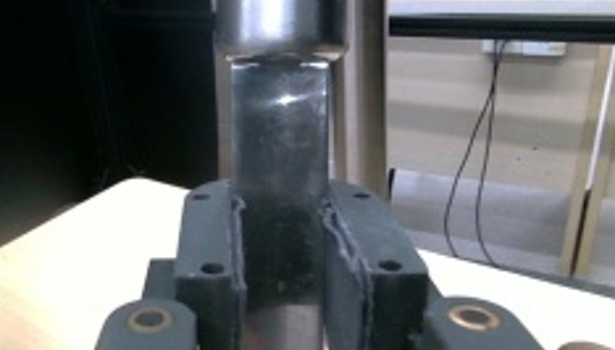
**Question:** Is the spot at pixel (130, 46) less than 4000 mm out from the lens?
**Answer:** yes

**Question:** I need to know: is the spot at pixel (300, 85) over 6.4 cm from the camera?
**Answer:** yes

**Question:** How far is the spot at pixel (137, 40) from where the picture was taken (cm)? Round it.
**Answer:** 157 cm or so.

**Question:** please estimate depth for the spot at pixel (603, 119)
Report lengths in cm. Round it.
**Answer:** Estimated at 142 cm.

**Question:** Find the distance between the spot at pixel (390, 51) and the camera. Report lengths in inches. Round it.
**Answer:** Estimated at 62 in.

